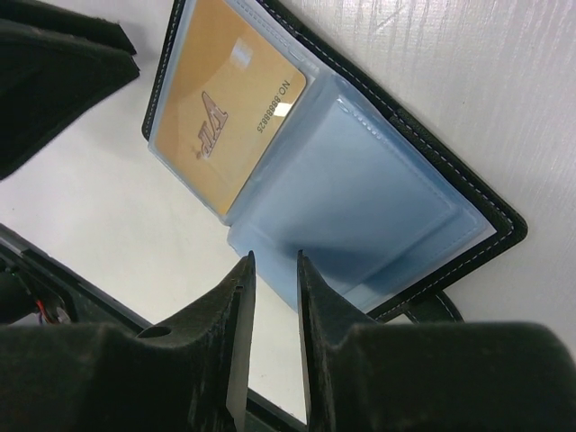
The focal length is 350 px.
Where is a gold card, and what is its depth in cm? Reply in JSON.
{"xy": [235, 90], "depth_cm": 14.1}
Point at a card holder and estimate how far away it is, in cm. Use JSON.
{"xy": [351, 184], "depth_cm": 12.9}
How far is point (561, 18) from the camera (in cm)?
8.8
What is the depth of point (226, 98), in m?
0.145
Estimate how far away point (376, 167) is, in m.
0.121
